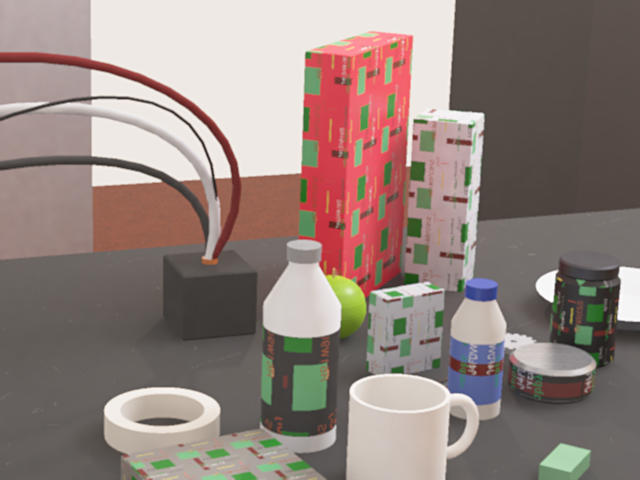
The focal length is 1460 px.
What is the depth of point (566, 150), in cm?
295.3
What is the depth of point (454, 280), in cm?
174.5
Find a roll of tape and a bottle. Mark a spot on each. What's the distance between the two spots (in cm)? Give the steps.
Roll of tape: at (158, 407), depth ≈ 135.5 cm
Bottle: at (477, 350), depth ≈ 135.9 cm
Offset across the image ≈ 30.0 cm
Depth offset = 135.9 - 135.5 = 0.4 cm
Straight-line distance = √(offset across the image² + depth offset²) = √(30.0² + 0.4²) = 30.0 cm
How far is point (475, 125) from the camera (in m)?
1.706
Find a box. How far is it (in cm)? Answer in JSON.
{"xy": [356, 155], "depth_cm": 162.2}
